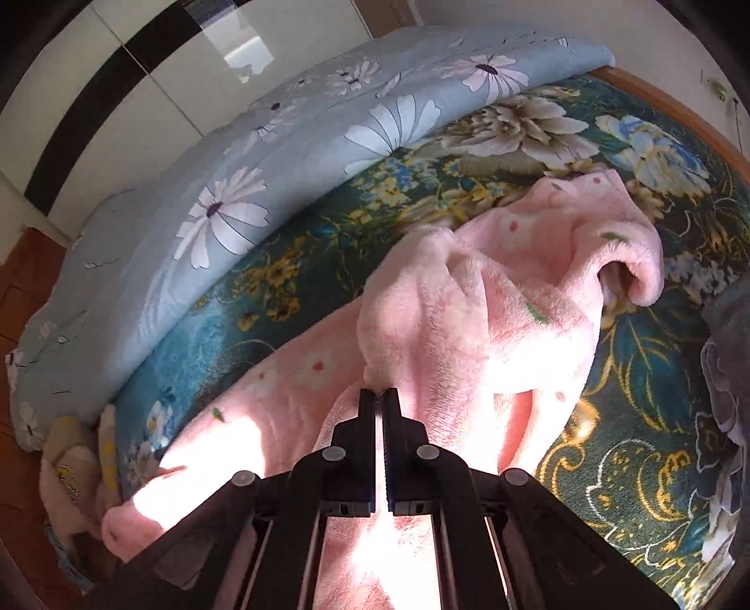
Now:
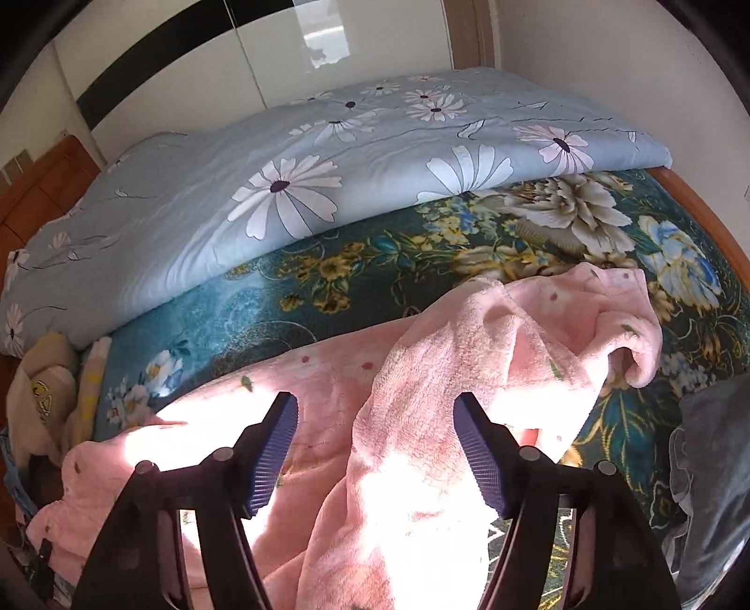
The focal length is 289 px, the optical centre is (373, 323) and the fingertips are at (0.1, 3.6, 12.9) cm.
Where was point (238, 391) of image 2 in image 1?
[213, 424]
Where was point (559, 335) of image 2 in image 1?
[532, 269]
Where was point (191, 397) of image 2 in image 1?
[179, 442]
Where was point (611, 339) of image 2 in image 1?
[592, 255]
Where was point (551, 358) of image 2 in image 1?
[525, 299]
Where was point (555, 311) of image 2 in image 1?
[520, 243]
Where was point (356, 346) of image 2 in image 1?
[305, 348]
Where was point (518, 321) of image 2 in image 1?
[479, 265]
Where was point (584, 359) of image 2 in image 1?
[566, 289]
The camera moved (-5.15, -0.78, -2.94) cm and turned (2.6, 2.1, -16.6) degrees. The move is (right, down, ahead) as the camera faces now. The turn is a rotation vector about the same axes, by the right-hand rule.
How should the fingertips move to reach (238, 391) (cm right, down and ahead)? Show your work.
In image 1: (213, 424)
Lens distortion: too large to triangulate
Estimated depth ≈ 24.7 cm
Right of the camera ≈ -12.8 cm
Down from the camera ≈ 6.4 cm
From the fingertips = (right, down, depth) - fingertips = (-12.8, 6.4, 24.7) - (0.1, 3.6, 12.9) = (-12.9, 2.8, 11.8) cm
Would the fingertips close on that exact spot? no
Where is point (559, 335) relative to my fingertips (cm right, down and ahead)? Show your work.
In image 1: (532, 269)
Lens distortion: too large to triangulate
Estimated depth ≈ 21.1 cm
Right of the camera ≈ 16.1 cm
Down from the camera ≈ 1.0 cm
From the fingertips = (right, down, depth) - fingertips = (16.1, 1.0, 21.1) - (0.1, 3.6, 12.9) = (16.0, -2.6, 8.2) cm
Would the fingertips close on that exact spot? no
